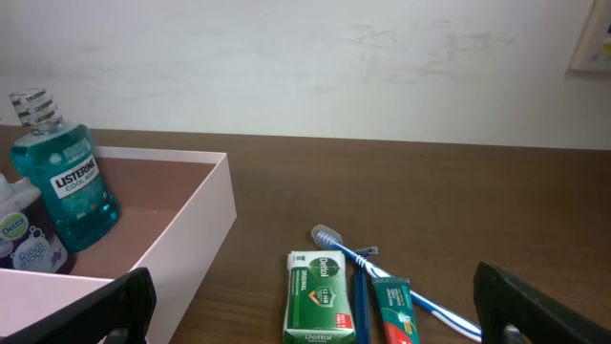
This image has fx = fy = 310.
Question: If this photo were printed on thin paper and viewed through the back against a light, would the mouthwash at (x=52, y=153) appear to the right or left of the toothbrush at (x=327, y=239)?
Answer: Right.

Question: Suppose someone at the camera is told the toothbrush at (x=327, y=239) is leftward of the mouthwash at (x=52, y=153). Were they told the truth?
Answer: No.

